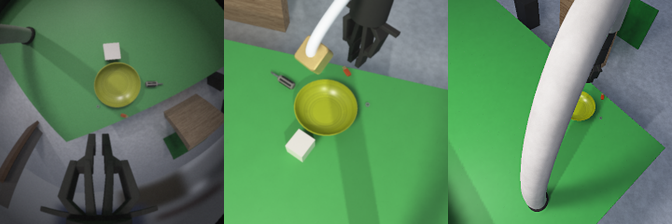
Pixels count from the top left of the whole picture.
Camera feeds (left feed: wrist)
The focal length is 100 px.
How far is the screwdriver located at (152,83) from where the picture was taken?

416 millimeters

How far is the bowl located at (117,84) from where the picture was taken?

427 millimeters

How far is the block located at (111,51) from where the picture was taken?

309 millimeters

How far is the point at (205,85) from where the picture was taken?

1356 millimeters

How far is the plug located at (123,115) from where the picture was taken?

510 millimeters

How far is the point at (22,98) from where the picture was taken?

1180 millimeters

